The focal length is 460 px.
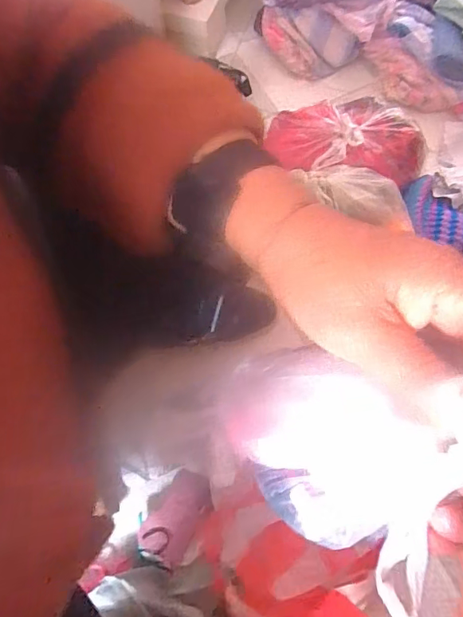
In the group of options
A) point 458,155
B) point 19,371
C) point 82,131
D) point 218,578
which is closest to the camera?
point 19,371

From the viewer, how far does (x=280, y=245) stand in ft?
0.67

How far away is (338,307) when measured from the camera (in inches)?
7.33

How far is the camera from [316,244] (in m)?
0.20

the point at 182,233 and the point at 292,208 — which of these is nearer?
the point at 292,208

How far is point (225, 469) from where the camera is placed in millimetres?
642

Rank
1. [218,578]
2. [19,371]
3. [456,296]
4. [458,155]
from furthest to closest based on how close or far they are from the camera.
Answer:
1. [458,155]
2. [218,578]
3. [19,371]
4. [456,296]

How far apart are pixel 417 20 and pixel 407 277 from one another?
93.2 centimetres

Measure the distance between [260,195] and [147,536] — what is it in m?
0.56

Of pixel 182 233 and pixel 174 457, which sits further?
pixel 174 457

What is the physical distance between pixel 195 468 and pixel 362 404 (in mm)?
494

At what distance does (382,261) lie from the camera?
0.18 m

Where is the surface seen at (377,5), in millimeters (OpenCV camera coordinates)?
(292, -606, 819)

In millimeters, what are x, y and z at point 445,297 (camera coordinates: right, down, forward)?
(84, -5, 173)

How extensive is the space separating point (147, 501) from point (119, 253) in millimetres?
443

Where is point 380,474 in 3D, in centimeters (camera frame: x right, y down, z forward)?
(6.2, 6.7, 19.7)

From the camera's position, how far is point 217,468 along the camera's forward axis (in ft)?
2.11

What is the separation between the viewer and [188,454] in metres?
0.66

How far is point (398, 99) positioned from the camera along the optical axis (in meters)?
0.84

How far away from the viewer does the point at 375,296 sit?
18.2cm

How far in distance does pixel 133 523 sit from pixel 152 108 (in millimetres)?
565

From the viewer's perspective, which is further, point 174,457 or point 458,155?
point 458,155

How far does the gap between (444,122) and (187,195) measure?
0.80 meters
